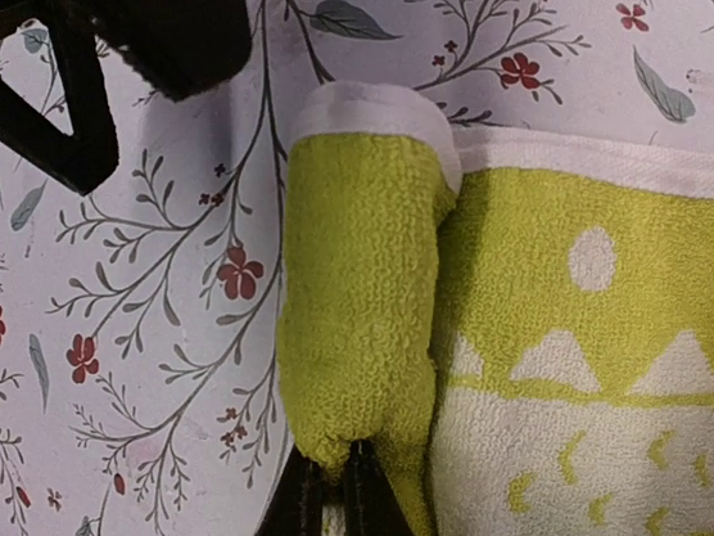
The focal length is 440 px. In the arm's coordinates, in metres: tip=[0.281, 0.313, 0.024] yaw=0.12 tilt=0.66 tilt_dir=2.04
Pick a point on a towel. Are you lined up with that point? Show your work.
Towel: at (373, 185)
Going straight down, the gripper lands at: (333, 455)
Offset right in the picture ≈ 0.015 m
Offset up in the picture ≈ 0.057 m
Picture right, in the arm's axes = (cos(yaw), sin(yaw)) = (cos(0.12), sin(0.12)) = (0.993, 0.120)
Picture up, in the arm's axes = (-sin(yaw), cos(yaw)) = (-0.120, 0.993)
Move = offset right × picture right + offset up × picture up = 0.015 × (0.993, 0.120) + 0.057 × (-0.120, 0.993) = (0.008, 0.058) m
New position = tip + move = (0.281, 0.313) + (0.008, 0.058) = (0.289, 0.371) m
Length of the move = √(0.008² + 0.058²) = 0.059 m
Lined up (within 0.02 m)? 0.059 ≥ 0.02, so no
